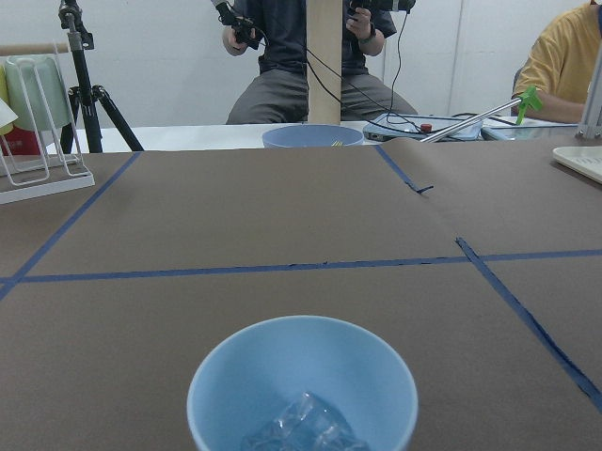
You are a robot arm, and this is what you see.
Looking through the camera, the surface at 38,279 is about 38 centimetres away.
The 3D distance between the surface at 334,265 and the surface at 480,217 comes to 19 centimetres.
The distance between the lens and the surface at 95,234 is 46 centimetres.
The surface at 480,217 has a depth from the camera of 48 centimetres.
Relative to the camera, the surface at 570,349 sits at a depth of 29 centimetres.
